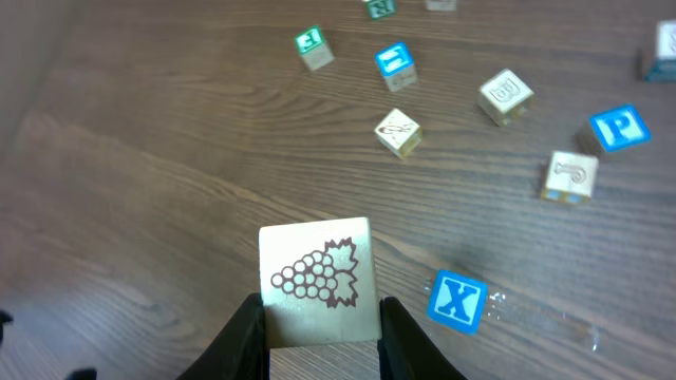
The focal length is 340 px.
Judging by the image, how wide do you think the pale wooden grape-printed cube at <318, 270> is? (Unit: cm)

3.0

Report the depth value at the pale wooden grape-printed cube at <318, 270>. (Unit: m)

0.087

